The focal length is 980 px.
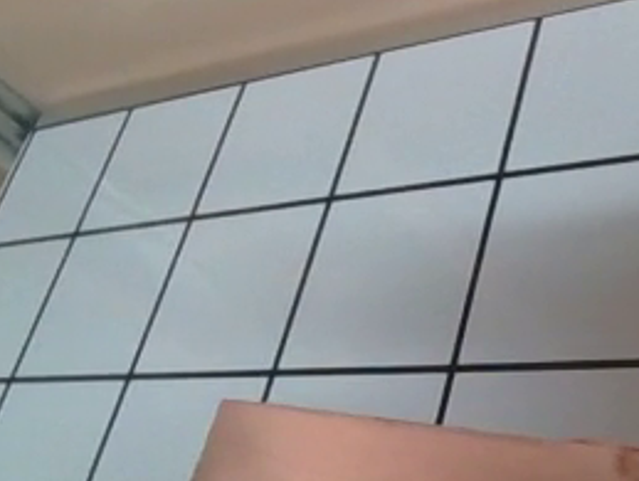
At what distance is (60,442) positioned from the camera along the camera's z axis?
0.54m

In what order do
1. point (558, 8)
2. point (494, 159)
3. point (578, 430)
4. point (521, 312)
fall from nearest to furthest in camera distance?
point (578, 430) < point (521, 312) < point (494, 159) < point (558, 8)

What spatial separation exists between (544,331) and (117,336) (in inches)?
10.29

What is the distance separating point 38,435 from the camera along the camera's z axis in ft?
1.81

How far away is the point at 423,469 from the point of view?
0.12 metres

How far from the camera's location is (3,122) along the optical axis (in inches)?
31.52

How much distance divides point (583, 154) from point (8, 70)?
1.596 ft

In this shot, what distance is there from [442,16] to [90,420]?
0.943 feet

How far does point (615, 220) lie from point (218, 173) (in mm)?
262

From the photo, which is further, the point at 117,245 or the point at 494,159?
the point at 117,245

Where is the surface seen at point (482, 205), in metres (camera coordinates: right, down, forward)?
(0.075, -0.016, 0.451)

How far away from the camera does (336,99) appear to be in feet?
1.85

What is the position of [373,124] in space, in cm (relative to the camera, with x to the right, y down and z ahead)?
(3.0, -6.0, 53.1)

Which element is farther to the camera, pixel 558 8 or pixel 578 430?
pixel 558 8

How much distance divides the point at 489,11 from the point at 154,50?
0.26 meters

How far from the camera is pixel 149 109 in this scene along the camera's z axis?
0.67m

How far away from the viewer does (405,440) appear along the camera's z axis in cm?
12.8

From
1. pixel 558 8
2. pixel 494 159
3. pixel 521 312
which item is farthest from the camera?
pixel 558 8

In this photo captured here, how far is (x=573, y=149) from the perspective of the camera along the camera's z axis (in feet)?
1.43

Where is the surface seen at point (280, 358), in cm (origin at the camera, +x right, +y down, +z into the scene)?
(-1.8, 5.7, 47.4)

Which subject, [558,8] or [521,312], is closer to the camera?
[521,312]

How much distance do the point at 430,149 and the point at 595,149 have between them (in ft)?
0.30

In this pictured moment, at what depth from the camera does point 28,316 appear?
62.1 centimetres
